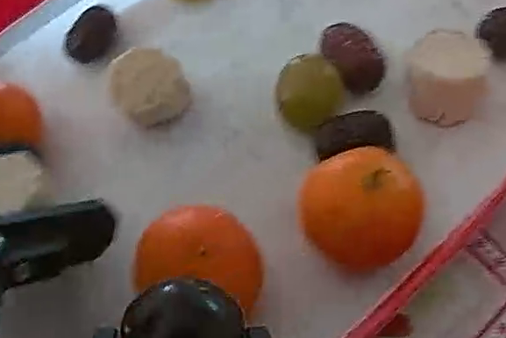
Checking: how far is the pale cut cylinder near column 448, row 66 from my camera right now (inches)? 6in.
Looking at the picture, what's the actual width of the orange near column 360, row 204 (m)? 0.03m.
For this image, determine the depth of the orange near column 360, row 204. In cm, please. 14cm.
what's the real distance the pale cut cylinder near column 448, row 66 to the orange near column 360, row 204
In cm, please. 7cm.
